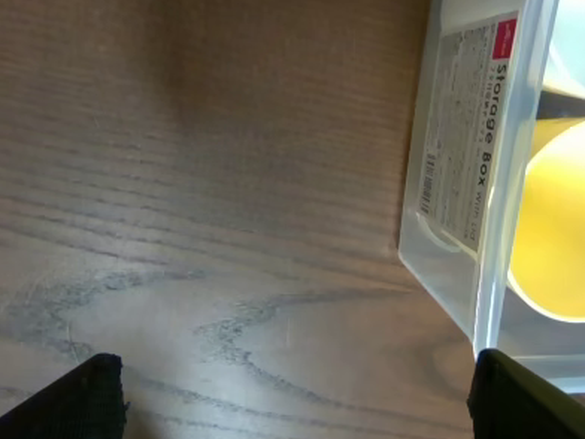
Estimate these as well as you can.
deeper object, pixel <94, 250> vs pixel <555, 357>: pixel <555, 357>
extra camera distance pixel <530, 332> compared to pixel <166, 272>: 5.4 centimeters
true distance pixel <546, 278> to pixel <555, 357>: 14.7 centimeters
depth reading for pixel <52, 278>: 22.6 centimeters
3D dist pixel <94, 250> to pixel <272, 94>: 11.0 centimeters
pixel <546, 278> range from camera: 18.4 centimeters
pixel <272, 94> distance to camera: 22.4 centimeters
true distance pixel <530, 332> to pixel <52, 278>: 26.5 centimeters
